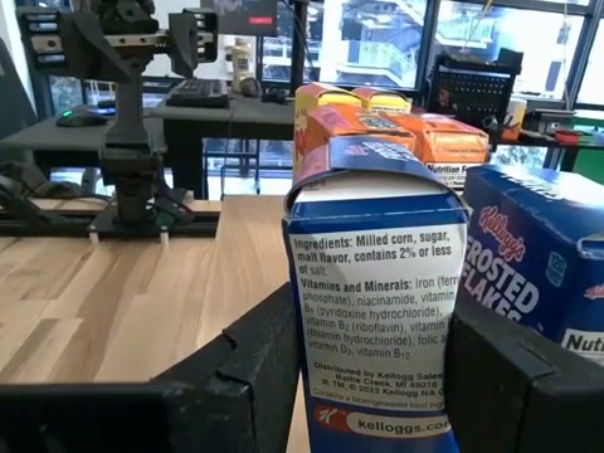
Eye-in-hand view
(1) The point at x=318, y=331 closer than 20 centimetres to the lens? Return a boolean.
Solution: true
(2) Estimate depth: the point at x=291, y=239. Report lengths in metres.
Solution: 0.084 metres
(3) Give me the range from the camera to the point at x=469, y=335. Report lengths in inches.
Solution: 2.9 inches
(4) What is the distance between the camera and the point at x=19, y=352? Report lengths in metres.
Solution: 0.434 metres
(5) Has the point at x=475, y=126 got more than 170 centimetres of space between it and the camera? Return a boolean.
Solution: true
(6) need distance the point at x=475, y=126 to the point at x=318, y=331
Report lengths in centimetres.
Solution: 239.1 centimetres
